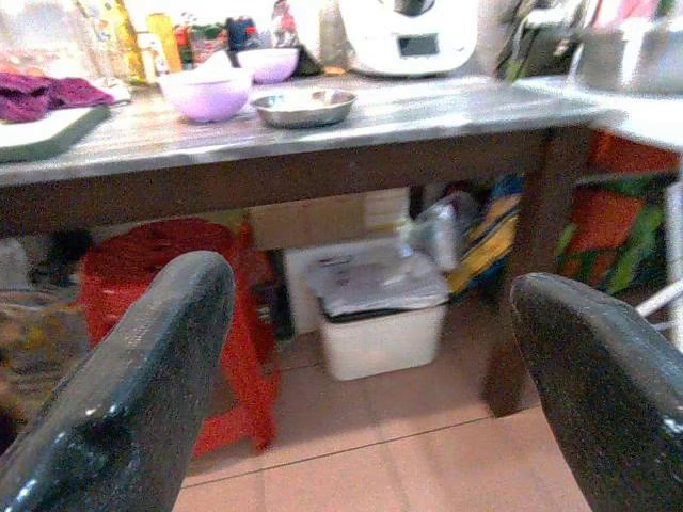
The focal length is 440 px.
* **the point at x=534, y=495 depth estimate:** 875 mm.
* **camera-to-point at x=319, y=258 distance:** 1185 mm.
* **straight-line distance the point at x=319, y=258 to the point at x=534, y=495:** 728 mm.
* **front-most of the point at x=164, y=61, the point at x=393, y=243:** The point at x=164, y=61.
